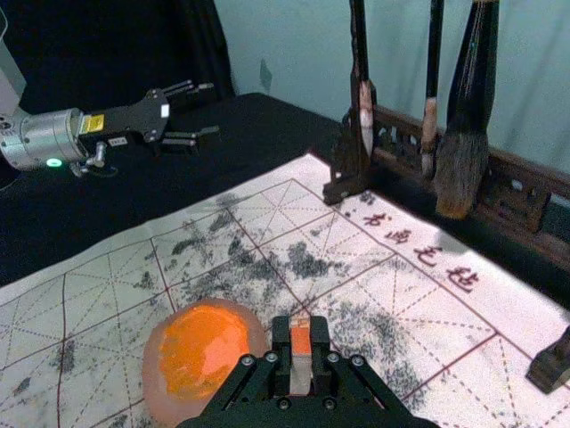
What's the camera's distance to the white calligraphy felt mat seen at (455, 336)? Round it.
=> 24 cm.
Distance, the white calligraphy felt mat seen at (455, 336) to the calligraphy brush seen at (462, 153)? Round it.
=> 13 cm.
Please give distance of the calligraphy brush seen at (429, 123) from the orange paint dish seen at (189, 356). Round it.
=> 25 cm.
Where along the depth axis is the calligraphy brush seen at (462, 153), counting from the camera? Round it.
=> 23 cm.
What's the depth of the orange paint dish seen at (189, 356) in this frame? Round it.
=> 26 cm.
